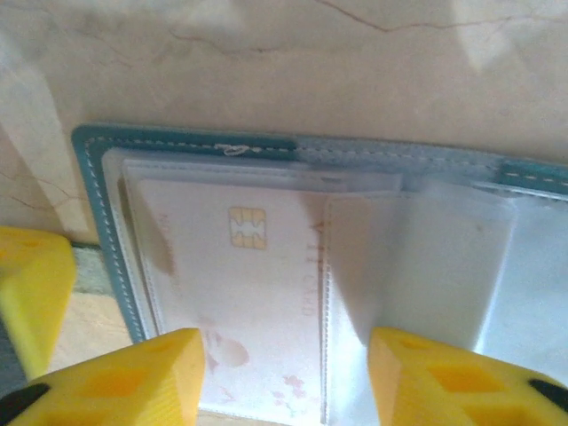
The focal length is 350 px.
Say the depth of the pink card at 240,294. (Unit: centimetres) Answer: 9.5 centimetres.
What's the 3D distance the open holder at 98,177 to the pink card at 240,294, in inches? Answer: 1.9 inches.
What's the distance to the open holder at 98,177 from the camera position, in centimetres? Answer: 9.2 centimetres.
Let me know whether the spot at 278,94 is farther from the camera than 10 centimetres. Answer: No.
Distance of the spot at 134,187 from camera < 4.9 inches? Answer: Yes.
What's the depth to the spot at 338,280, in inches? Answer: 3.4 inches.
